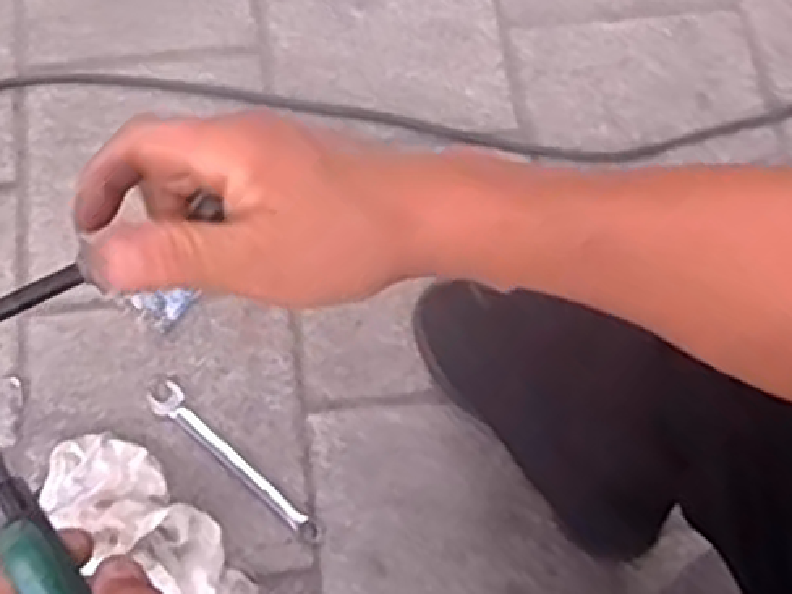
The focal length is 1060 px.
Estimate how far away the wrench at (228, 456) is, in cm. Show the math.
Edges: (155, 383), (313, 543)
Real size parallel to the image plane ≈ 19.8 cm
Size in the image = √((313 - 155)² + (543 - 383)²) = 225 px
Depth = focal length · real size / size in the image = 1060 · 19.8 / 225 = 93.3 cm
